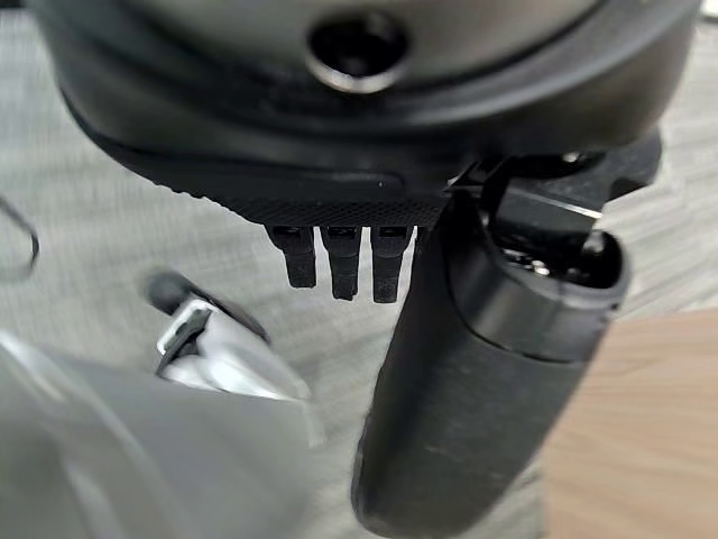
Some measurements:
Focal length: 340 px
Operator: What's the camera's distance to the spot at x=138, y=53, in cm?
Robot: 4 centimetres
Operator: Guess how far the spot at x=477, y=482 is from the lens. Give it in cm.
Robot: 8 centimetres
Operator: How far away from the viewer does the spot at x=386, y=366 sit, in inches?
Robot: 3 inches
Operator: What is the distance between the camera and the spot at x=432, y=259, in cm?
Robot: 7 centimetres
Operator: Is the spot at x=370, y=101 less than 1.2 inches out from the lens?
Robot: no
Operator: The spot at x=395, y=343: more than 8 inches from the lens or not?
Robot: no
